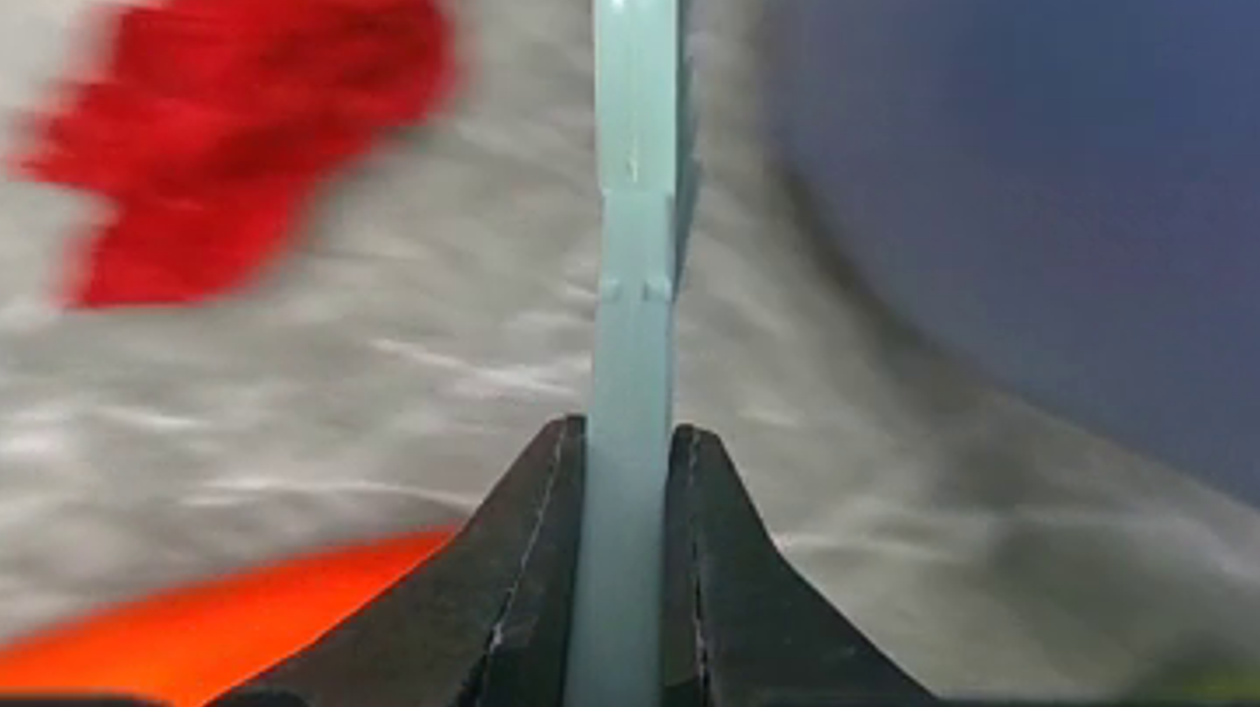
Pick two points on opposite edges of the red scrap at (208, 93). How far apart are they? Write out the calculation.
Actual size: about 5.9 cm
Opposite edges: (119, 11), (314, 192)
Size in the image = sqrt((314 - 119)^2 + (192 - 11)^2) = 266 px
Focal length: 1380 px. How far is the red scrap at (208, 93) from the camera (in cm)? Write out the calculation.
Distance = focal length * actual size / size in the image = 1380 * 5.9 / 266 = 30.6 cm
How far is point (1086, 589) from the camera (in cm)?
41.6
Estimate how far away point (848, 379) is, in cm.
38.4
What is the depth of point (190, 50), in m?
0.30
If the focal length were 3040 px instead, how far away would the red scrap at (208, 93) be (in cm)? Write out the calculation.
Distance = focal length * actual size / size in the image = 3040 * 5.9 / 266 = 67.4 cm
